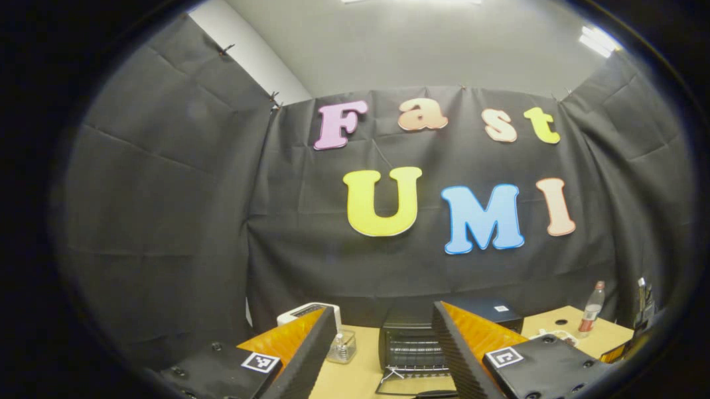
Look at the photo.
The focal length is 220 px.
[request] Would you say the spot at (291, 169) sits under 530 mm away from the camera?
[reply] no
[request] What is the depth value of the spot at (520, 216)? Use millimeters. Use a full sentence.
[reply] In this image, the depth of the spot at (520, 216) is roughly 741 mm.
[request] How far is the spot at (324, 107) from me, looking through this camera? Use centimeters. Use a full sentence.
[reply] The spot at (324, 107) sits 130 cm from the camera.
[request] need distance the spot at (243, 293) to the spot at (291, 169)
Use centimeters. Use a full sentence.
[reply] The distance from the spot at (243, 293) to the spot at (291, 169) is 78 cm.
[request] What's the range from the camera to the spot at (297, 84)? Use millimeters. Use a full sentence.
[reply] Relative to the camera, the spot at (297, 84) sits at a depth of 2587 mm.
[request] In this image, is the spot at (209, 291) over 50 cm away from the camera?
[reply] yes
